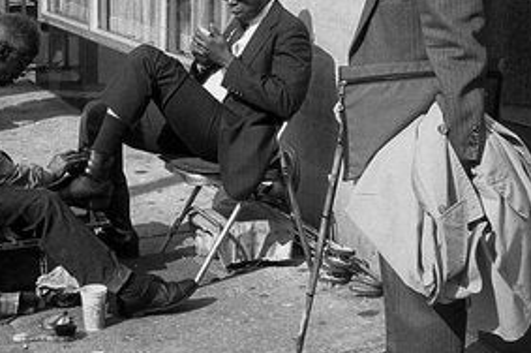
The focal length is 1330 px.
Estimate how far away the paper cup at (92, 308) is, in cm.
499.2
